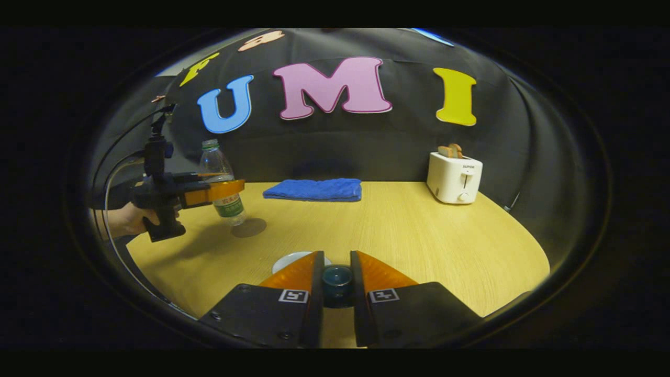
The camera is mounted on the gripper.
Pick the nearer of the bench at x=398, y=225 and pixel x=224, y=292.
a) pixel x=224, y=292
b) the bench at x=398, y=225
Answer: a)
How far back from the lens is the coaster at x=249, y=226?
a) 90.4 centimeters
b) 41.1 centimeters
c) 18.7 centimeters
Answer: b)
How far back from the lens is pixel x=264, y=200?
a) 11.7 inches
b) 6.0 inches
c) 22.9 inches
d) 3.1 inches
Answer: c)
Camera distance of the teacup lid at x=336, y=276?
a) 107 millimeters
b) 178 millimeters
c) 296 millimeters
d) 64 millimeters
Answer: a)
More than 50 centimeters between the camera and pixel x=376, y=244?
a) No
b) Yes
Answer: a)
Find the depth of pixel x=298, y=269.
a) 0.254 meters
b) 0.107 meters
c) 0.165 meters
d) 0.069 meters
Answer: b)
